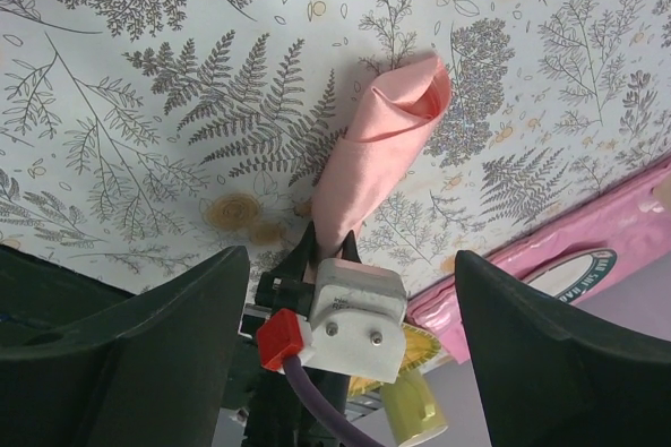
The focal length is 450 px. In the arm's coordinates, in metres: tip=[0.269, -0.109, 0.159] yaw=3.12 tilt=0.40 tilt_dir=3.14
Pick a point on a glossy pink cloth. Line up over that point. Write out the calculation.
Glossy pink cloth: pixel (403, 104)
Going straight down, the gripper lands at: (246, 48)
Offset right in the picture: about 0.079 m
Offset up in the picture: about -0.037 m
Picture right, in the arm's axes = (cos(yaw), sin(yaw)) = (cos(3.12), sin(3.12)) = (-1.000, 0.022)
Picture up, in the arm's axes = (-sin(yaw), cos(yaw)) = (-0.022, -1.000)
Move = offset right * picture right + offset up * picture up = 0.079 * (-1.000, 0.022) + (-0.037) * (-0.022, -1.000) = (-0.078, 0.039) m
Target = tip + move = (0.269, -0.109) + (-0.078, 0.039) = (0.191, -0.070) m
Distance to move = sqrt((-0.078)^2 + 0.039^2) = 0.087 m
Lined up before the move (within 0.02 m)? 0.087 >= 0.02, so no
